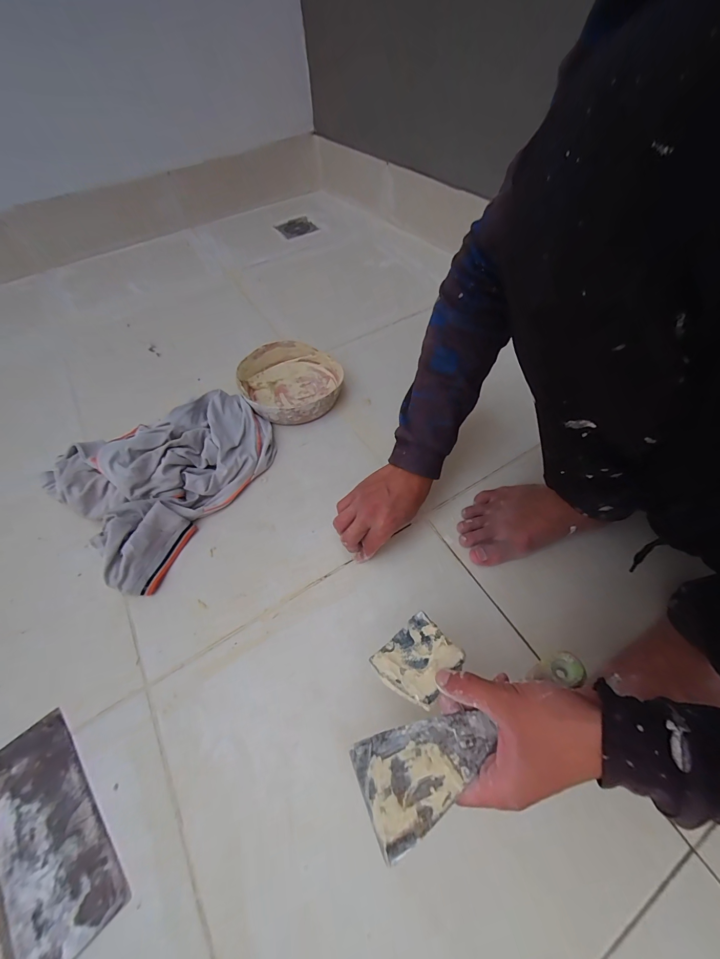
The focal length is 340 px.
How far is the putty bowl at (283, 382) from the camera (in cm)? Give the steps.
Edge pixels: (236, 380), (344, 380)
Physical size ~ 19.6 cm
Apparent size = 344 - 236 = 108 px
Depth = focal length * physical size / apparent size = 340 * 19.6 / 108 = 61.7 cm
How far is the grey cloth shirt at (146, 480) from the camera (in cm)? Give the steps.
Edge pixels: (261, 417), (105, 582)
Physical size ~ 34.2 cm
Apparent size = sqrt((261 - 105)**2 + (582 - 417)**2) = 227 px
Depth = focal length * physical size / apparent size = 340 * 34.2 / 227 = 51.2 cm
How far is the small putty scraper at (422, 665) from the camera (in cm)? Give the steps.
Edge pixels: (383, 646), (436, 700)
Physical size ~ 6.9 cm
Apparent size = sqrt((436 - 383)**2 + (700 - 646)**2) = 76 px
Depth = focal length * physical size / apparent size = 340 * 6.9 / 76 = 30.9 cm
